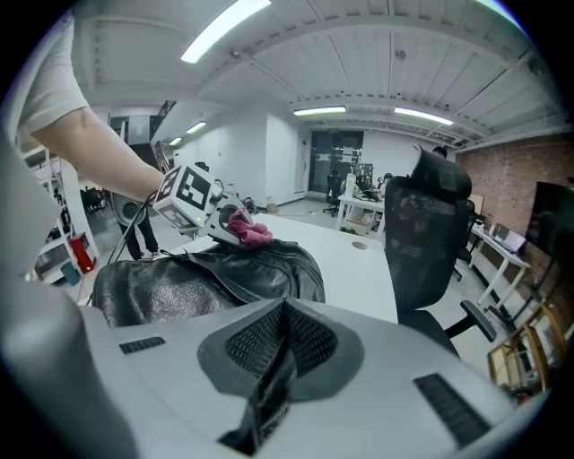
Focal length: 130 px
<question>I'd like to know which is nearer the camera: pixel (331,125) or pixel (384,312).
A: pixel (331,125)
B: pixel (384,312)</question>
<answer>B: pixel (384,312)</answer>
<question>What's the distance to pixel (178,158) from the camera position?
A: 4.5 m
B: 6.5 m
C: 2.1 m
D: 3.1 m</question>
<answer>A: 4.5 m</answer>
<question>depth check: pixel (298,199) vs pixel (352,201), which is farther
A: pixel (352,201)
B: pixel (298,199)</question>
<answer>B: pixel (298,199)</answer>
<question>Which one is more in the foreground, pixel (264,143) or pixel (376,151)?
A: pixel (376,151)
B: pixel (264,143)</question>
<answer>B: pixel (264,143)</answer>
